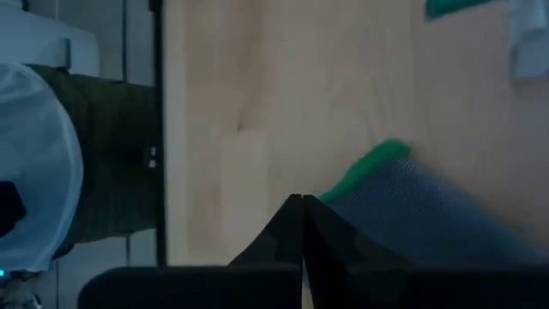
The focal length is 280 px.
Which object, the point at (x=228, y=178) or the point at (x=407, y=43), has more distance to the camera?

The point at (x=228, y=178)

What distance is the point at (x=371, y=297) from the camera at (cm)?

4.5 cm

Find which of the point at (x=352, y=97) and the point at (x=288, y=72) lies farther from the camera.

The point at (x=288, y=72)

As seen in the photo, which lies farther from the camera: the point at (x=295, y=48) or the point at (x=351, y=37)?

The point at (x=295, y=48)

how far apart the point at (x=295, y=48) and the point at (x=371, y=297)
Answer in cm.

16.2 cm

